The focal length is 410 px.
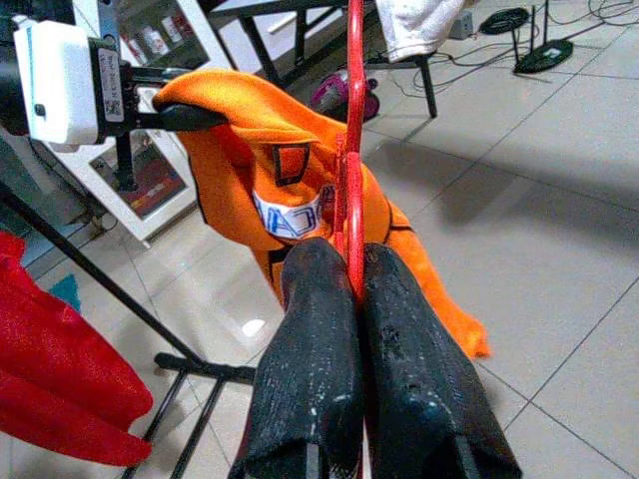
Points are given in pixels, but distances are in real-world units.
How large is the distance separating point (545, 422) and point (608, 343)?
20.9 centimetres

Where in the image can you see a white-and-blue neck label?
(288, 221)

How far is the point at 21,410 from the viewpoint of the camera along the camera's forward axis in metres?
0.656

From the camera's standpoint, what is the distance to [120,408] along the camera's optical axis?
852mm

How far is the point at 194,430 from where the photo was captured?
983mm

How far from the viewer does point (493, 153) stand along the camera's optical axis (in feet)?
4.073

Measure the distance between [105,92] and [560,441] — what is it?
0.862 meters

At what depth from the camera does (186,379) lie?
113.3 cm

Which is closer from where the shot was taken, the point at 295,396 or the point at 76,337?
the point at 295,396

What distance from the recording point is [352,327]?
0.066 m

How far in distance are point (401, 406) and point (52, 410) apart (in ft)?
2.788

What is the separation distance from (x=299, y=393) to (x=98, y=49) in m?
0.214

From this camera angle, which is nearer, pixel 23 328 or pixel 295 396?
pixel 295 396

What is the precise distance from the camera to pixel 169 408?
108.4cm

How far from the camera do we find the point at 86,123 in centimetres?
19.6

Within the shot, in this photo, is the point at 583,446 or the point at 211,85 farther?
the point at 583,446

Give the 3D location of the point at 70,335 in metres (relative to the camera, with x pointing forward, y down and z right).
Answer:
(0.749, 0.196, -0.466)

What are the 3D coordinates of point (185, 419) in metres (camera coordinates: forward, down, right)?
(1.041, 0.491, -0.348)
